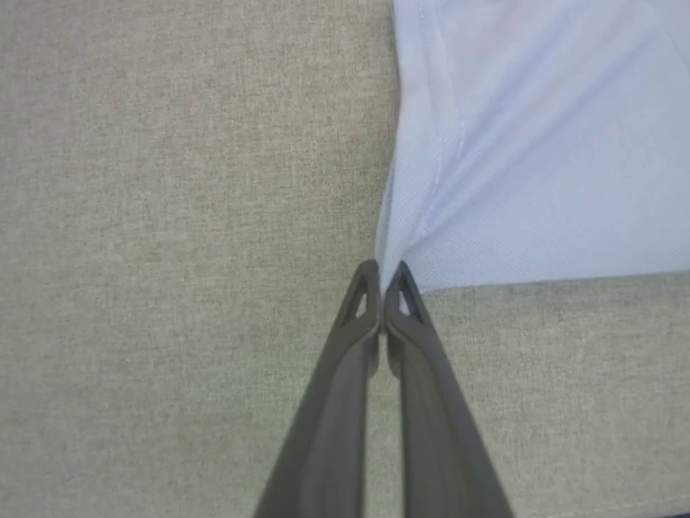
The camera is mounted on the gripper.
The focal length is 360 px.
The surface at x=437, y=212 and the surface at x=65, y=111 differ in depth, and the closer of them is the surface at x=437, y=212.
From the look of it, the surface at x=578, y=322 is 13.1 cm from the camera.
The distance between the lens and the surface at x=279, y=71 is 14.8 cm.
In this image, the surface at x=203, y=404 is behind the surface at x=429, y=402 by roughly 8.0 cm.
distance from the surface at x=429, y=402 to the surface at x=437, y=212 is roughly 8.5 cm
The camera is separated from the surface at x=58, y=77 by 16.3 cm.
